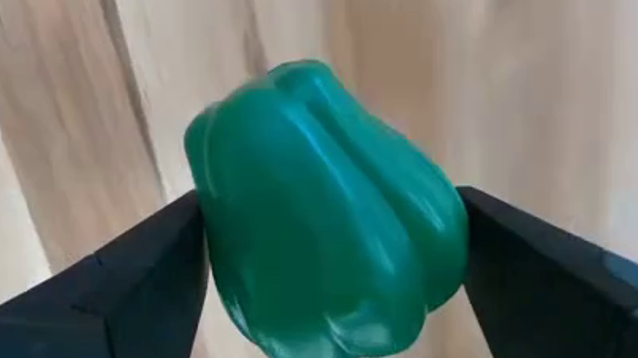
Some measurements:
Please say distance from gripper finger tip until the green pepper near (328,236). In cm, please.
2.6 cm
